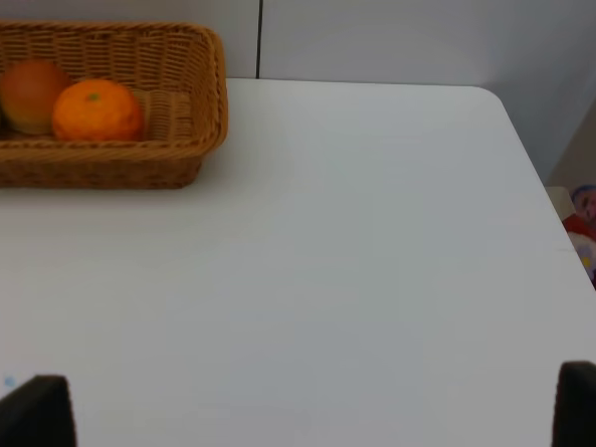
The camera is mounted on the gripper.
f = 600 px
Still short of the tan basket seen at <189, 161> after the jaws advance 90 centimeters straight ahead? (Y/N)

N

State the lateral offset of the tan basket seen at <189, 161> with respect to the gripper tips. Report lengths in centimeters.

Close to 8.8 centimeters left.

